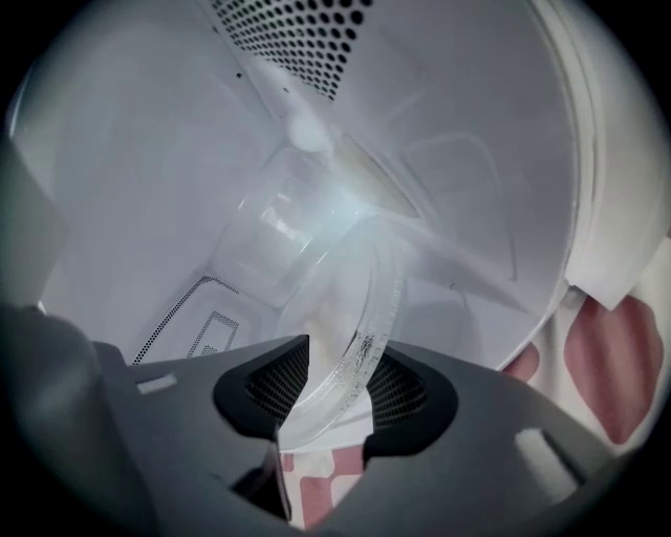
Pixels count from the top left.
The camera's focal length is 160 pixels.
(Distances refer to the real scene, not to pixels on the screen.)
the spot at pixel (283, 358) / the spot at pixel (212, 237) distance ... 0.280 m
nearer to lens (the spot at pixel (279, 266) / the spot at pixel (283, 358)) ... The spot at pixel (283, 358)
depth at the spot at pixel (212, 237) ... 0.240 m
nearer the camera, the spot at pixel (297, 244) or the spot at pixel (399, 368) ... The spot at pixel (399, 368)
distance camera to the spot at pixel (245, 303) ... 0.297 m
